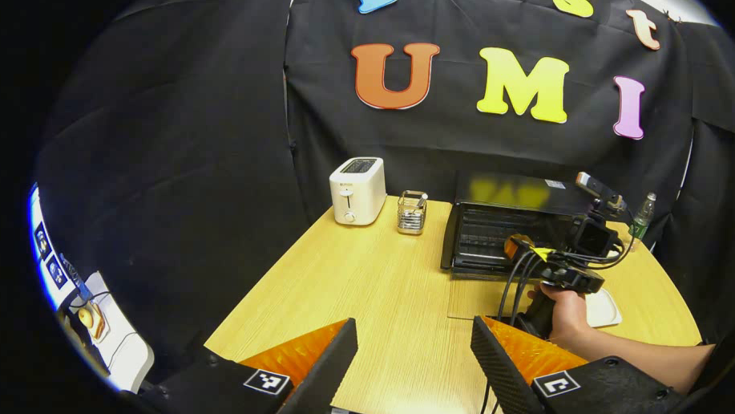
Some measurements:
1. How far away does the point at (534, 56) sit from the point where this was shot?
The camera is 57.3 cm from the point at (534, 56).
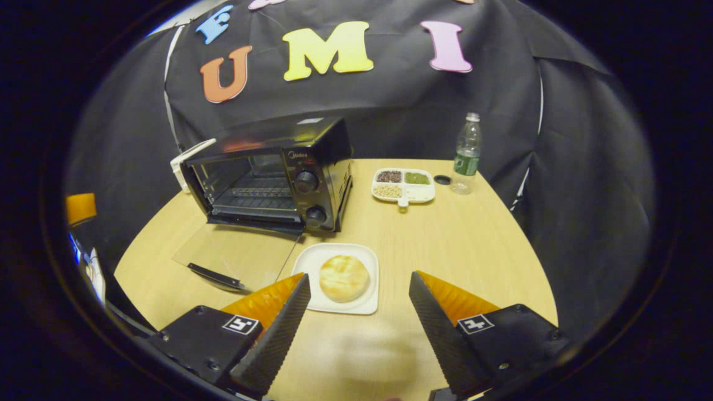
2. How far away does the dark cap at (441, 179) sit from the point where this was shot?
The camera is 50.8 cm from the dark cap at (441, 179).
